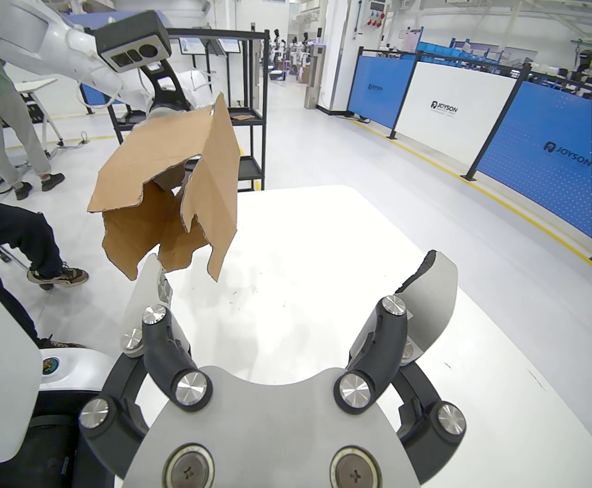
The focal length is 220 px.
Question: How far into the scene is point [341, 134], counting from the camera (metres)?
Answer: around 3.47 metres

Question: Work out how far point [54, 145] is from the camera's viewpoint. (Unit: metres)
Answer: around 2.76 metres

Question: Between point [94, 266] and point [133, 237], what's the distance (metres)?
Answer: around 1.53 metres

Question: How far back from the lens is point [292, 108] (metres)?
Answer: around 4.53 metres

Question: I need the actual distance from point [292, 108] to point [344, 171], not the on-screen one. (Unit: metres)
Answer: around 2.94 metres

